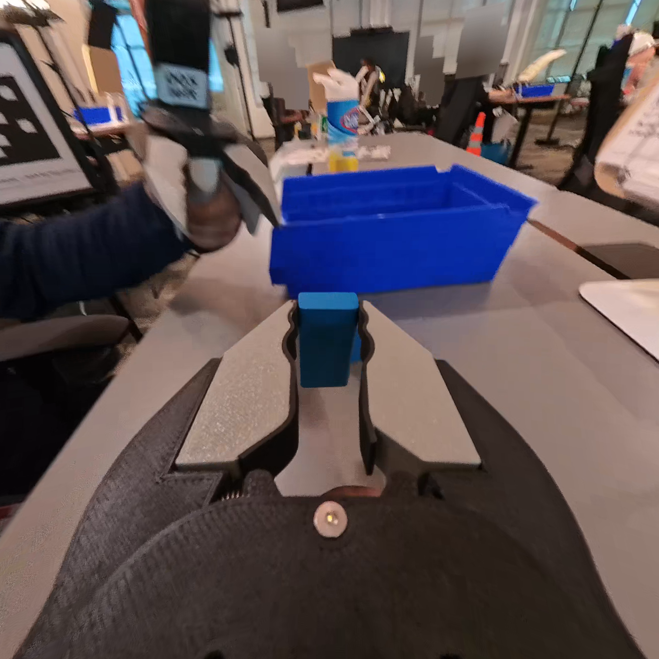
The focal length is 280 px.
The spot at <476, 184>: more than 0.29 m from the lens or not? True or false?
true
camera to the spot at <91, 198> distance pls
roughly 0.729 m
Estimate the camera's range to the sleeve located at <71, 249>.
roughly 0.340 m
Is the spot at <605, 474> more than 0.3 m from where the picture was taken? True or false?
false
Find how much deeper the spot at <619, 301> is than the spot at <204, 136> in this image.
roughly 0.076 m
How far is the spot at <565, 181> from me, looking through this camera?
roughly 1.436 m
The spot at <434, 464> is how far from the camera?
roughly 0.063 m
